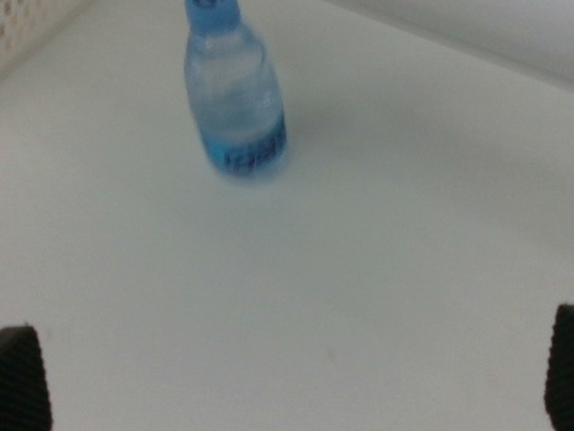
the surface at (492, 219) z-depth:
18.5 inches.
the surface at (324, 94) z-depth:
21.3 inches.
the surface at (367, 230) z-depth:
18.4 inches.
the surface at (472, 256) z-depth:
17.8 inches.
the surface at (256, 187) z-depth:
19.3 inches.
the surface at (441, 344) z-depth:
16.5 inches.
